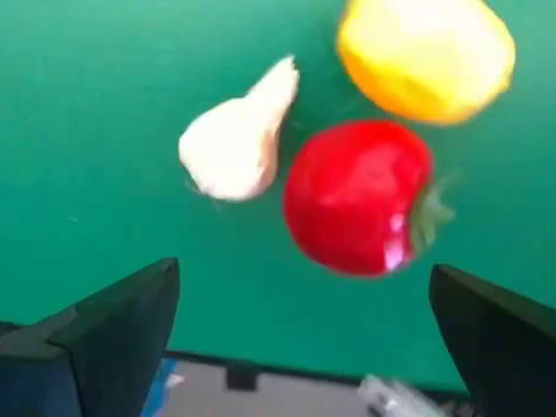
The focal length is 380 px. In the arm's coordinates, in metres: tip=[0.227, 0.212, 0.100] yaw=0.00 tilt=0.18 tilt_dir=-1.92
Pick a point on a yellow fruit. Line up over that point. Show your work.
Yellow fruit: at (425, 50)
Where the gripper would land: (306, 198)
Gap right in the image: about 0.040 m
Gap up in the image: about 0.053 m
Image right, in the arm's axes = (cos(yaw), sin(yaw)) = (cos(0.00), sin(0.00)) = (1.000, 0.000)
Image up, in the arm's axes = (-sin(yaw), cos(yaw)) = (0.000, 1.000)
Move = gap right * image right + gap up * image up = 0.040 * (1.000, 0.000) + 0.053 * (0.000, 1.000) = (0.040, 0.053) m
Target = tip + move = (0.227, 0.212) + (0.040, 0.053) = (0.267, 0.265) m
Length of the move = sqrt(0.040^2 + 0.053^2) = 0.066 m
Lined up before moving (within 0.02 m)? 0.066 >= 0.02, so no
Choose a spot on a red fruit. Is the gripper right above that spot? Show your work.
Red fruit: at (360, 172)
Where the gripper would land: (306, 198)
Gap right in the image: about 0.020 m
Gap up in the image: about 0.012 m
Image right, in the arm's axes = (cos(yaw), sin(yaw)) = (cos(0.00), sin(0.00)) = (1.000, 0.000)
Image up, in the arm's axes = (-sin(yaw), cos(yaw)) = (0.000, 1.000)
Move = gap right * image right + gap up * image up = 0.020 * (1.000, 0.000) + 0.012 * (0.000, 1.000) = (0.020, 0.012) m
Target = tip + move = (0.227, 0.212) + (0.020, 0.012) = (0.247, 0.224) m
Length of the move = sqrt(0.020^2 + 0.012^2) = 0.023 m
Lined up (within 0.02 m)? 0.023 >= 0.02, so no
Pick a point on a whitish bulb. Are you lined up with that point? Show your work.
Whitish bulb: at (229, 138)
Where the gripper would land: (306, 198)
Gap right in the image: about -0.033 m
Gap up in the image: about 0.016 m
Image right, in the arm's axes = (cos(yaw), sin(yaw)) = (cos(0.00), sin(0.00)) = (1.000, 0.000)
Image up, in the arm's axes = (-sin(yaw), cos(yaw)) = (0.000, 1.000)
Move = gap right * image right + gap up * image up = -0.033 * (1.000, 0.000) + 0.016 * (0.000, 1.000) = (-0.033, 0.016) m
Target = tip + move = (0.227, 0.212) + (-0.033, 0.016) = (0.194, 0.228) m
Length of the move = sqrt((-0.033)^2 + 0.016^2) = 0.037 m
Lined up (within 0.02 m)? 0.037 >= 0.02, so no
